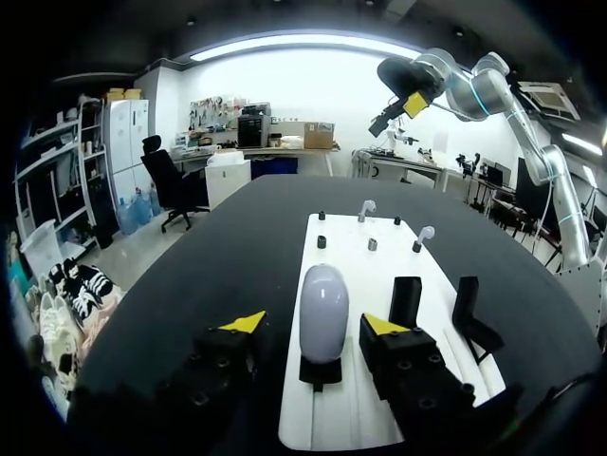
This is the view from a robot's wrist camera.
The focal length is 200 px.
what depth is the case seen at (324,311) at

0.083 meters

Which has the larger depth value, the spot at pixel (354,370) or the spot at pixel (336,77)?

The spot at pixel (336,77)

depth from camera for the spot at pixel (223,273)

0.194 meters

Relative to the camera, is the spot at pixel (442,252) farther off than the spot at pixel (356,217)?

No

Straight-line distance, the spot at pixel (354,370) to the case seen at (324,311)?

0.059 meters

